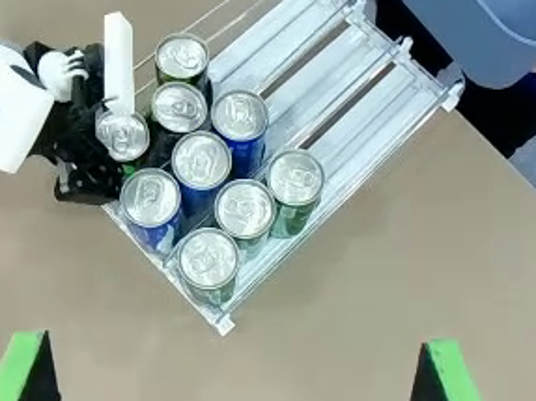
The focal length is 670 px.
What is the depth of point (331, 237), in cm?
70.3
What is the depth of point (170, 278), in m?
0.686
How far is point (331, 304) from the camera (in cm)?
68.0
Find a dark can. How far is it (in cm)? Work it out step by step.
Position in the image: (296, 176)
Opposite edges: (273, 193), (320, 193)
Size in the image = 320 - 273 = 47 px
True size ≈ 4.0 cm
Depth = focal length * true size / size in the image = 670 * 4.0 / 47 = 57.0 cm
